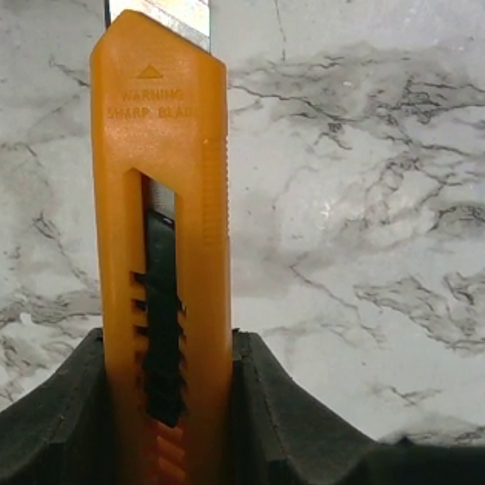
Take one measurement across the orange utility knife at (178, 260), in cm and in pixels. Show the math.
Actual size ≈ 2.2 cm
Edges: (101, 262), (229, 260)
Apparent size = √((229 - 101)² + (262 - 260)²) = 128 px
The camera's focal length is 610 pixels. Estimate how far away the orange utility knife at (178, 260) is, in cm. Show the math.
Distance = focal length × actual size / apparent size = 610 × 2.2 / 128 = 10.5 cm
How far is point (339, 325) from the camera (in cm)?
29.3
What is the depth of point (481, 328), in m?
0.29
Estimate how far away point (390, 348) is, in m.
0.30
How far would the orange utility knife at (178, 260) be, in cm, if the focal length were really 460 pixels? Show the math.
Distance = focal length × actual size / apparent size = 460 × 2.2 / 128 = 7.9 cm
